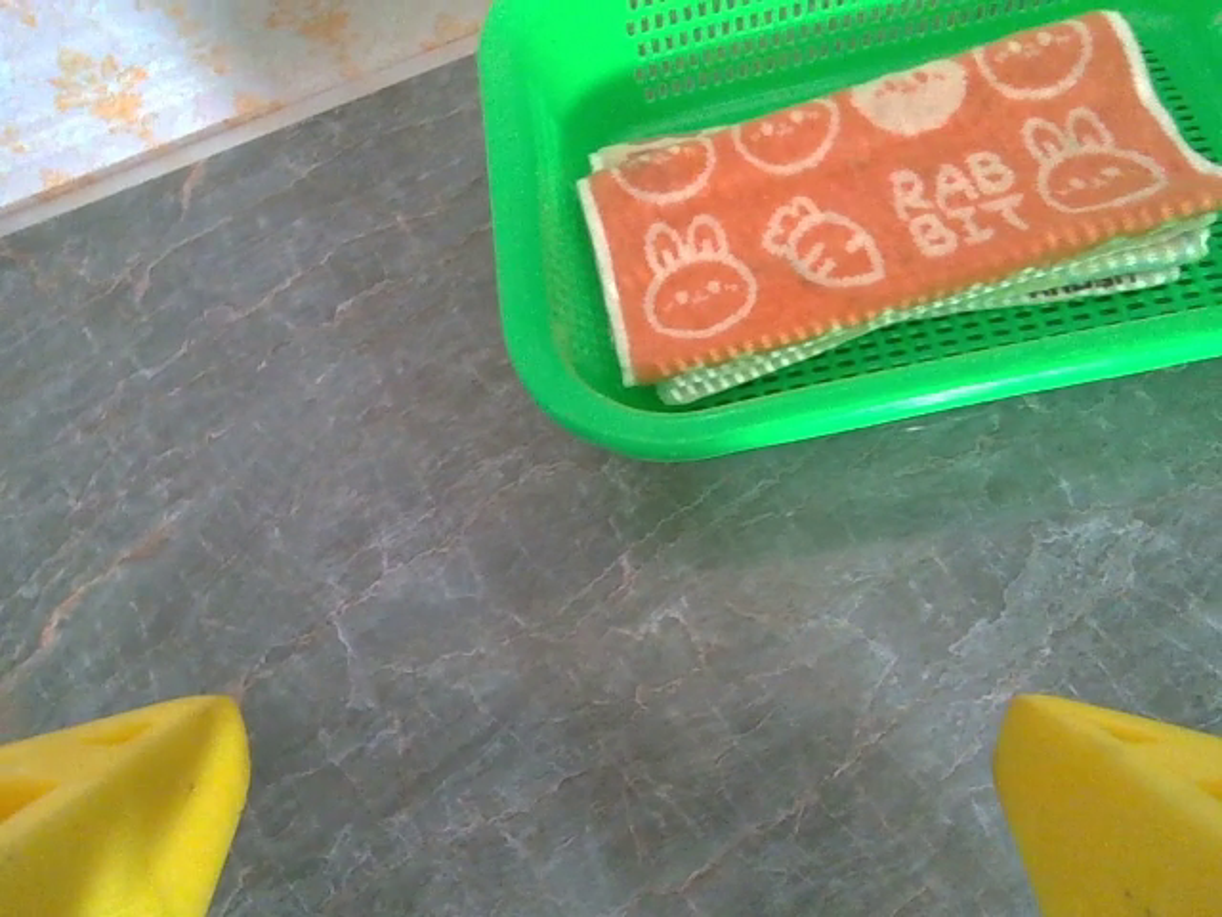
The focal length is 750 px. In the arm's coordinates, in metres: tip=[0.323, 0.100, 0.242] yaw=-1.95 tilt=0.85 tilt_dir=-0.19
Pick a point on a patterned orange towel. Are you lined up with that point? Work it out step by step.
Patterned orange towel: pixel (867, 201)
Spot straight below the gripper: (736, 741)
Offset right in the image ≈ 0.073 m
Offset up in the image ≈ 0.223 m
Image right, in the arm's axes = (cos(yaw), sin(yaw)) = (cos(-1.95), sin(-1.95)) = (-0.370, -0.929)
Image up, in the arm's axes = (-sin(yaw), cos(yaw)) = (0.929, -0.370)
Move = offset right × image right + offset up × image up = 0.073 × (-0.370, -0.929) + 0.223 × (0.929, -0.370) = (0.180, -0.150) m
Target = tip + move = (0.323, 0.100) + (0.180, -0.150) = (0.503, -0.050) m
Distance to move = √(0.180² + (-0.150)²) = 0.234 m
Lined up (within 0.02 m)? 0.234 ≥ 0.02, so no
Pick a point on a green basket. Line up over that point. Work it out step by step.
Green basket: pixel (579, 75)
Spot straight below the gripper: (736, 741)
Offset right in the image ≈ -0.058 m
Offset up in the image ≈ 0.314 m
Image right, in the arm's axes = (cos(yaw), sin(yaw)) = (cos(-1.95), sin(-1.95)) = (-0.370, -0.929)
Image up, in the arm's axes = (-sin(yaw), cos(yaw)) = (0.929, -0.370)
Move = offset right × image right + offset up × image up = -0.058 × (-0.370, -0.929) + 0.314 × (0.929, -0.370) = (0.313, -0.062) m
Target = tip + move = (0.323, 0.100) + (0.313, -0.062) = (0.636, 0.038) m
Distance to move = √(0.313² + (-0.062)²) = 0.319 m
Already lined up (within 0.02 m)? 0.319 ≥ 0.02, so no
